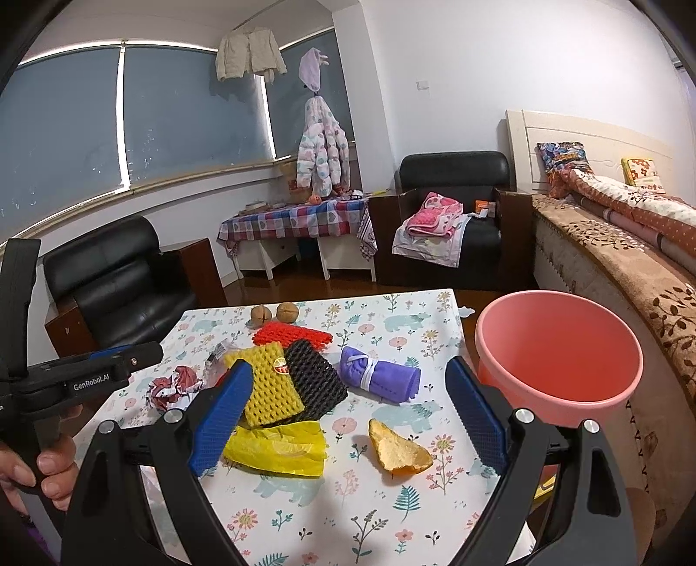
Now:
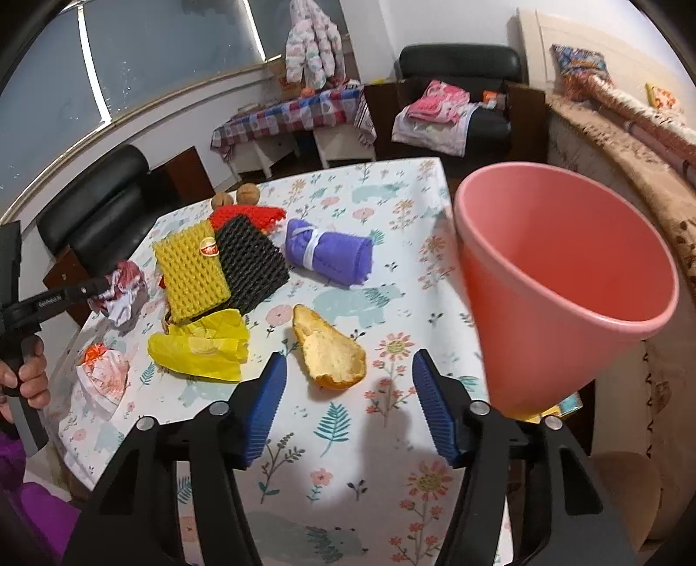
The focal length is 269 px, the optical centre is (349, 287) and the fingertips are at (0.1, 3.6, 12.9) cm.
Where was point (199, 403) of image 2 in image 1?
[279, 495]
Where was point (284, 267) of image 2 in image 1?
[343, 387]
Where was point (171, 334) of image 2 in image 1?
[242, 436]
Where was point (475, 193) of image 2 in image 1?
[490, 323]
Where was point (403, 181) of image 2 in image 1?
[426, 312]
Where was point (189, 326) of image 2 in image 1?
[262, 431]
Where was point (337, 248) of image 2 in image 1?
[393, 376]
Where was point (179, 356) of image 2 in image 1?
[261, 456]
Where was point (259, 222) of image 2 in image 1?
[315, 346]
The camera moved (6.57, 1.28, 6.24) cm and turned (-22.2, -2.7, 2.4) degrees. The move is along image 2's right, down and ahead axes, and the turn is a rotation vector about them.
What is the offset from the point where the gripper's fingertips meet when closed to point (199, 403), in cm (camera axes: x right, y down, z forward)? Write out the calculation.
Same point in image 1: (279, 495)
Lens distortion: too large to triangulate
Depth by eye ≈ 15.8 cm
Right of the camera ≈ -10.7 cm
Down from the camera ≈ 8.4 cm
Offset = (right, down, depth) - fingertips = (-10.7, 8.4, 15.8) - (0.1, 3.6, 12.9) = (-10.8, 4.8, 2.9) cm
Would closing now pinch that exact spot? no
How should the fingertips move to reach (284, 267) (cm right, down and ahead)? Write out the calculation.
Same point in image 1: (343, 387)
Lens distortion: small
Without the rotation = (343, 387) rotated by (22.2, 2.7, -2.4) degrees = (358, 278)
Parallax in x = 358 - 284 = 74 px
Pixels from centre = 358 - 349 = 9 px
Depth = (focal length × move right - pixels from centre × move ahead) / parallax = (269 × 6.57 - 9 × 6.24) / 74 = (1767.33 - 56.16) / 74 = 1711.17 / 74 = 23.1 cm
Right of the camera = (x - centre x) × depth / focal length = (284 - 349) × 23.1 / 269 = -5.6 cm
Down from the camera = (y - centre y) × depth / focal length = (267 - 287) × 23.1 / 269 = -1.7 cm
Offset = (right, down, depth) - fingertips = (-5.6, -1.7, 23.1) - (0.1, 3.6, 12.9) = (-5.7, -5.3, 10.2) cm
Would closing now pinch that exact spot? no
